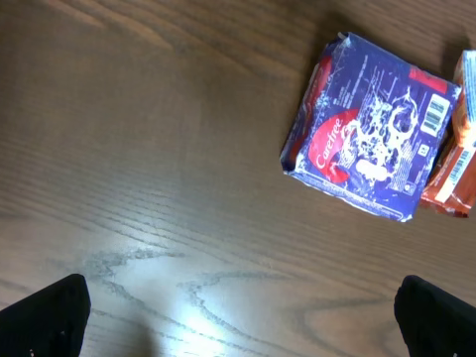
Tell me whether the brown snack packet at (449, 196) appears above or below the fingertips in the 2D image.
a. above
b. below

a

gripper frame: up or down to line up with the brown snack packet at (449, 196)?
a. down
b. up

a

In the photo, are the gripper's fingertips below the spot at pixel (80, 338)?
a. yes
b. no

b

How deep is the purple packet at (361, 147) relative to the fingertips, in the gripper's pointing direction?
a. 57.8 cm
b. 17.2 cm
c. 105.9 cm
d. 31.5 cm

b

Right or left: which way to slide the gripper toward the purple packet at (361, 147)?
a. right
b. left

a

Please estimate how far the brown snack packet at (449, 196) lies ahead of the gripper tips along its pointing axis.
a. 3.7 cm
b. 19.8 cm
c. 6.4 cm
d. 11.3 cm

b

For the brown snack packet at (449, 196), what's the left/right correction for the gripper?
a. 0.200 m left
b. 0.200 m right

b

